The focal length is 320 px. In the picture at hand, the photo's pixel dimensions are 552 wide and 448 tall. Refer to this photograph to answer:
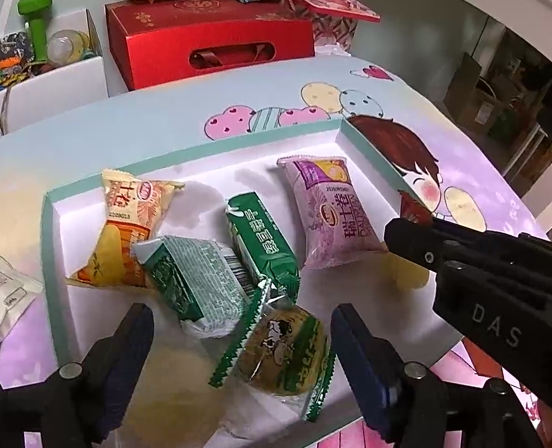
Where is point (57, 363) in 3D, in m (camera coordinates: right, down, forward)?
(-0.121, 0.079, 0.134)

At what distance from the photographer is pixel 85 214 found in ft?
0.733

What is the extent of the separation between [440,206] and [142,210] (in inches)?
10.70

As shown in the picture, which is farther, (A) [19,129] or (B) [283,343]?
(A) [19,129]

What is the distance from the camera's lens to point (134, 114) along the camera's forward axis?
0.310 meters

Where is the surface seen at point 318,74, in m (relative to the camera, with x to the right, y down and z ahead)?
(0.064, -0.210, 0.406)

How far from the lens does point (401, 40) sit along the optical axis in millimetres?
1000

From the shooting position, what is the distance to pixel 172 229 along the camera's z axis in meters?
0.230

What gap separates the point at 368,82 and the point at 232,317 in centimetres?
39.3

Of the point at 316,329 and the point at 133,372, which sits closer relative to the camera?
the point at 133,372

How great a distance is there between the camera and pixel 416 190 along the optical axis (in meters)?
0.298

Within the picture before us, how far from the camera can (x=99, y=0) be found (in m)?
0.445

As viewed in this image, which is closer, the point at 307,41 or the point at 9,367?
the point at 9,367

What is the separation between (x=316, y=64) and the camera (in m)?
0.426

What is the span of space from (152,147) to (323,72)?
0.886 feet

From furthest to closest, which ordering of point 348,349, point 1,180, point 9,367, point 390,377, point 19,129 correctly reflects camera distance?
point 19,129 > point 1,180 > point 9,367 > point 348,349 > point 390,377

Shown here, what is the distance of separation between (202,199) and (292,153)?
10.5cm

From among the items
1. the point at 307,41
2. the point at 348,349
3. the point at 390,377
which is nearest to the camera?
the point at 390,377

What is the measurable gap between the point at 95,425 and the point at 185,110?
0.325 m

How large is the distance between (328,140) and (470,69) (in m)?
1.456

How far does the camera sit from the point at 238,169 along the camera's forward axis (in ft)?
0.914

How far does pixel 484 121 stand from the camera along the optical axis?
1.319 m

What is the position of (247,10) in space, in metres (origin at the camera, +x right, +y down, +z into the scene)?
(-0.039, -0.379, 0.465)
